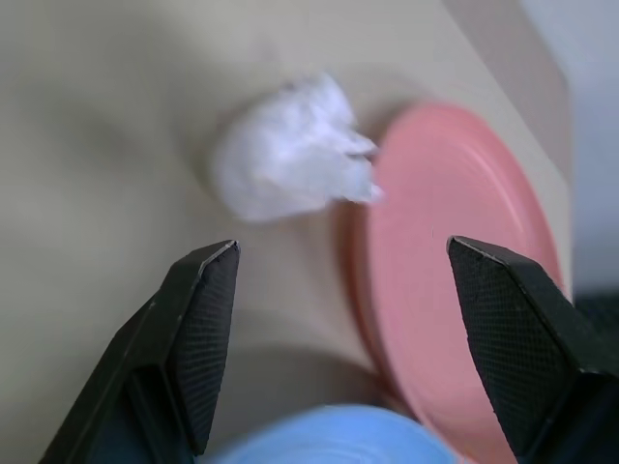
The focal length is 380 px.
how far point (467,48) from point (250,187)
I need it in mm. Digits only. 314
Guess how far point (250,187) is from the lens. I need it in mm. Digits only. 139
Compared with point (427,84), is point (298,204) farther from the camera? no
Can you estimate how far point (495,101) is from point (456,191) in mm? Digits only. 162
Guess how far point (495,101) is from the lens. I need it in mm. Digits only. 358
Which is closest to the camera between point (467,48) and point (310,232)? point (310,232)
